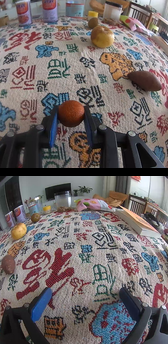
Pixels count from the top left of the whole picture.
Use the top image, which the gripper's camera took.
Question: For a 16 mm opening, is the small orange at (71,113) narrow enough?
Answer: No

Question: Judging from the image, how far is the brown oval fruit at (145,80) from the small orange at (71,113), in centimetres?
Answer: About 16.2 cm

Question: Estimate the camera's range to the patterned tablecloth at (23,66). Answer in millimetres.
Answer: About 196 mm

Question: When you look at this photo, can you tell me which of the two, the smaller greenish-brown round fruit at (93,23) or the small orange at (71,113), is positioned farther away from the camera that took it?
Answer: The smaller greenish-brown round fruit

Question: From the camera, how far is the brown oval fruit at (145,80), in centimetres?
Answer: About 15.4 cm

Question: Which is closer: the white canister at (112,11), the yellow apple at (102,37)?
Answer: The yellow apple

